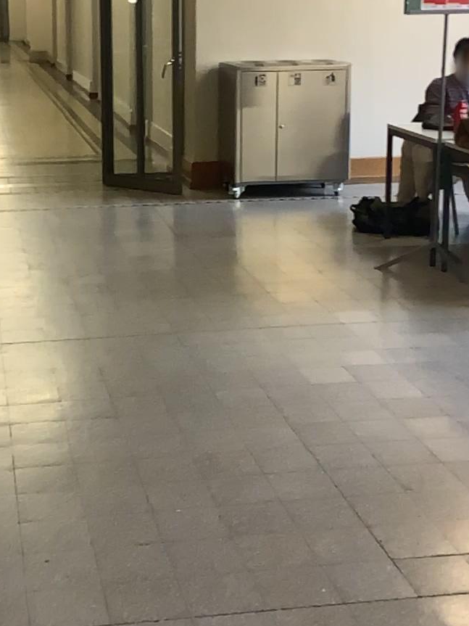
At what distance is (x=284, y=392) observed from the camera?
4527 mm

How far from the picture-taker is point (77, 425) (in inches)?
165

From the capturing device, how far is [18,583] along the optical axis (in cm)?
310

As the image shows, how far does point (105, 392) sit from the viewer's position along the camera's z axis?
450cm

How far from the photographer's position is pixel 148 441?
4.05m

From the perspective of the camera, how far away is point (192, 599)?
120 inches

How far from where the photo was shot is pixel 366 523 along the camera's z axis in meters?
3.48

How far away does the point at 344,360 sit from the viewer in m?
4.89
